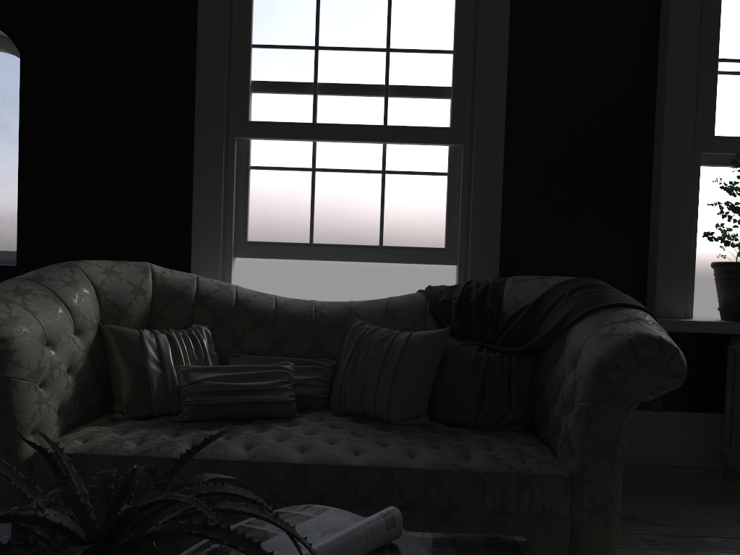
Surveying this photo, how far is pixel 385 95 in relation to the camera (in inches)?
151

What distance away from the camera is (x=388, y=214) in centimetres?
392

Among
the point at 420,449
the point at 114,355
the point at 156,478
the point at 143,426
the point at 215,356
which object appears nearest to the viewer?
the point at 156,478

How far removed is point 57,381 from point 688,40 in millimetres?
3807

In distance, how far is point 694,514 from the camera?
312 cm

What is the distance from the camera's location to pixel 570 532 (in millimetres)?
2338

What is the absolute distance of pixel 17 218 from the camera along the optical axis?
3985 millimetres

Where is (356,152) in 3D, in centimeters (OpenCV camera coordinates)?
(-8, -84, 391)

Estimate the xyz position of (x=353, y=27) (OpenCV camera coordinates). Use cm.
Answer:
(-10, -157, 383)

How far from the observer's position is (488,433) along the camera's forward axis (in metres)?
2.79

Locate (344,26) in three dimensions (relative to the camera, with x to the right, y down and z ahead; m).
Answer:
(-0.15, -1.58, 3.83)

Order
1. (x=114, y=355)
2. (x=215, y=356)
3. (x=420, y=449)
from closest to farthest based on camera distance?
(x=420, y=449), (x=114, y=355), (x=215, y=356)

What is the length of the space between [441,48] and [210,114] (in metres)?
1.43

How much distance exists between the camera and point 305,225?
393 centimetres

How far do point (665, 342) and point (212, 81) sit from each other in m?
2.88

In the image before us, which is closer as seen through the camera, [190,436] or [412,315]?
[190,436]

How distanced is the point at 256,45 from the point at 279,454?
8.39 feet

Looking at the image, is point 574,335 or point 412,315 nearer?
point 574,335

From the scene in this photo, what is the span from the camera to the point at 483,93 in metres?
3.78

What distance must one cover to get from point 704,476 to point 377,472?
242cm

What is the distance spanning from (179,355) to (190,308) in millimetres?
370

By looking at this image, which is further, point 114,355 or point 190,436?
point 114,355

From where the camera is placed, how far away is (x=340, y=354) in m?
3.26
